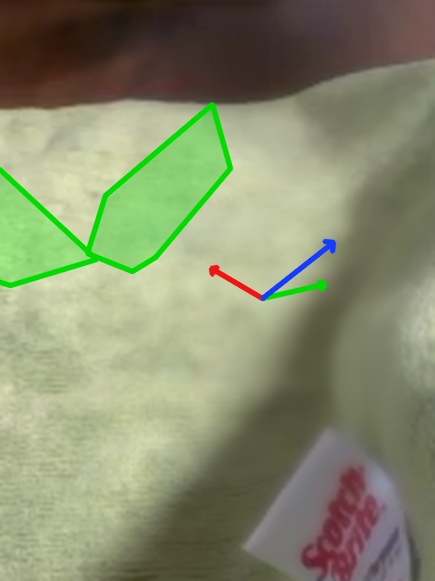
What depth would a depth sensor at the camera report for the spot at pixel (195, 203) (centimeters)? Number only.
29.9

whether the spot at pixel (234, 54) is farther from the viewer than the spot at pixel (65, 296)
yes

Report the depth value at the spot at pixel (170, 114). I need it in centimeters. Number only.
34.7

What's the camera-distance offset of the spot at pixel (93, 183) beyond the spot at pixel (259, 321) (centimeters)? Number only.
5.5

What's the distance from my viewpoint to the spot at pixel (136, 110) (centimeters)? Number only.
34.8

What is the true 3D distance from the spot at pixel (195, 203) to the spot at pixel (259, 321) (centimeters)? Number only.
6.1

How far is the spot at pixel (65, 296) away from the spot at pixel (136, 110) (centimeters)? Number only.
11.0

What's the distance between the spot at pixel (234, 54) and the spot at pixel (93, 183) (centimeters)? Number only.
13.0

